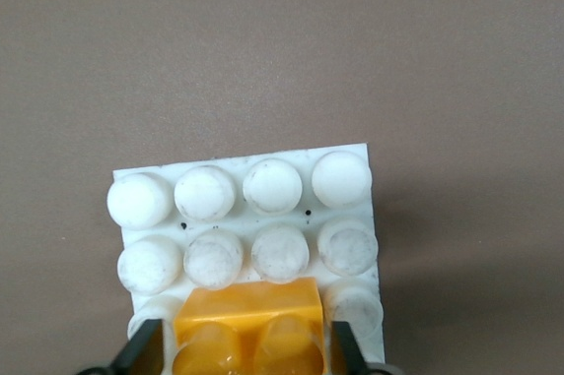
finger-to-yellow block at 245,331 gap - 13 millimeters
